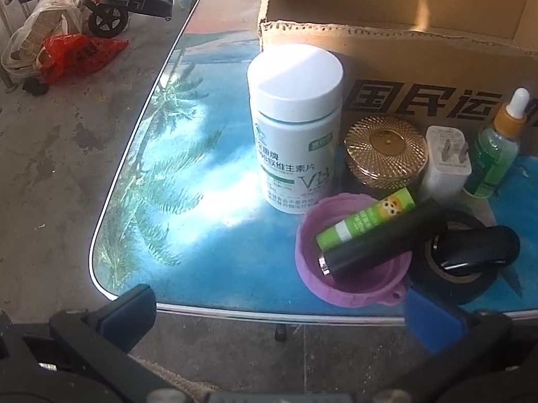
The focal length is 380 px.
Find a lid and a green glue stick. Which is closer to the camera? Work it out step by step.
Lid: pixel (295, 81), depth ≈ 19.7 cm
Green glue stick: pixel (400, 202), depth ≈ 23.1 cm
Comparison: 19.7 < 23.1
Closer: lid
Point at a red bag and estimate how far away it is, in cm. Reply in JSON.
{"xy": [66, 54], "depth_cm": 110.1}
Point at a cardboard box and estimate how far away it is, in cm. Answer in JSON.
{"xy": [411, 46], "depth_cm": 22.3}
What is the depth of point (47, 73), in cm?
117.9
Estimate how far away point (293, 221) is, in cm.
27.5
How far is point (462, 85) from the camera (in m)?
0.245
